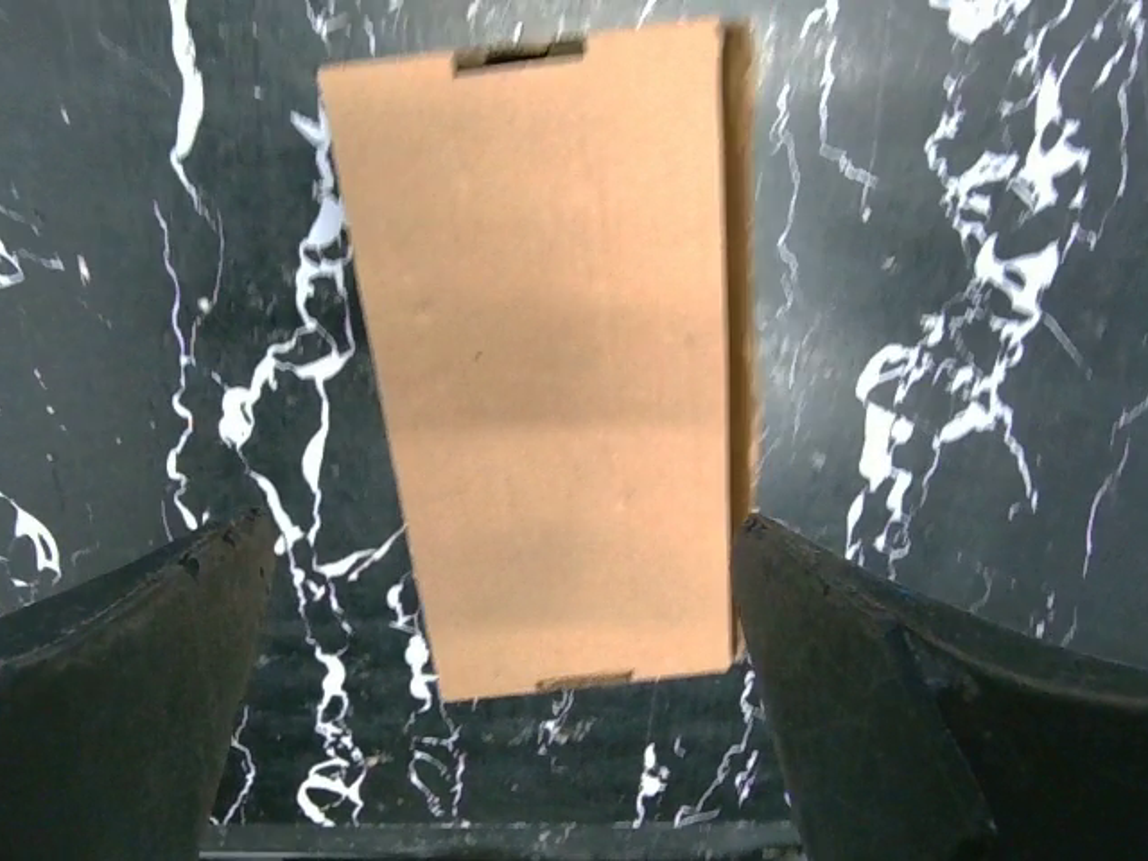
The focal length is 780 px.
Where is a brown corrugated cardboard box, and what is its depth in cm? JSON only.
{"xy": [544, 165], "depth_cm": 18.1}
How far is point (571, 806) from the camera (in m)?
0.329
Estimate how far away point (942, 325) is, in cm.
25.4
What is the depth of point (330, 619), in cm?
28.8
